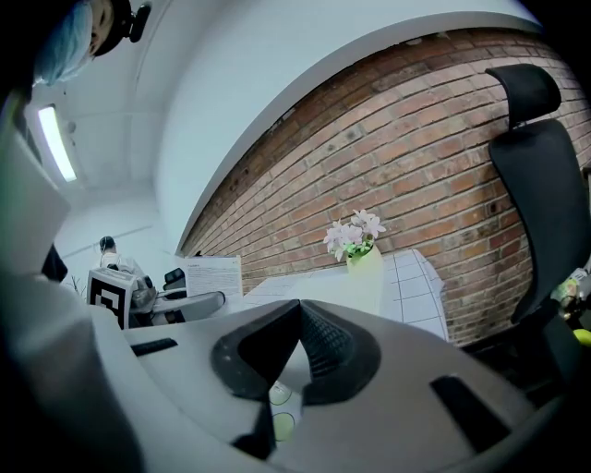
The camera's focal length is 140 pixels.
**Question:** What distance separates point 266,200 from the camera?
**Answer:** Roughly 70.3 cm

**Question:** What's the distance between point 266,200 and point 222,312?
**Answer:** Roughly 59.7 cm

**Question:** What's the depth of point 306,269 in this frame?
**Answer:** Roughly 69.5 cm

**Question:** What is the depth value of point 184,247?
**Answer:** Roughly 198.0 cm

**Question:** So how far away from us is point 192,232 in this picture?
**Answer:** Roughly 150.1 cm

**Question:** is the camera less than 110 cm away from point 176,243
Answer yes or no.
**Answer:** No

